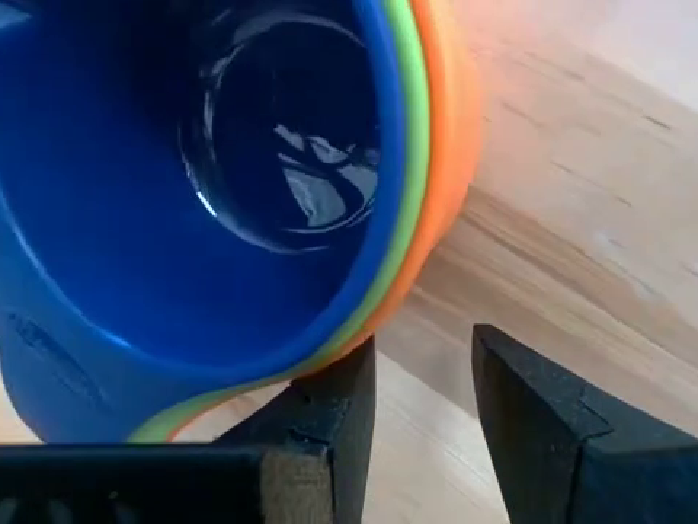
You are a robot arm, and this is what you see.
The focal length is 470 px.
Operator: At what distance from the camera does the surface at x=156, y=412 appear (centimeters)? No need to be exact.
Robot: 9 centimeters from the camera.
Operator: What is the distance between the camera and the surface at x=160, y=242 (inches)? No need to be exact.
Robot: The camera is 4 inches from the surface at x=160, y=242.
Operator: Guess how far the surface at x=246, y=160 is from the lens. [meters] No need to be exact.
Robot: The camera is 0.12 meters from the surface at x=246, y=160.
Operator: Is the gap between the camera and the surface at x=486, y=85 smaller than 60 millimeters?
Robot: No
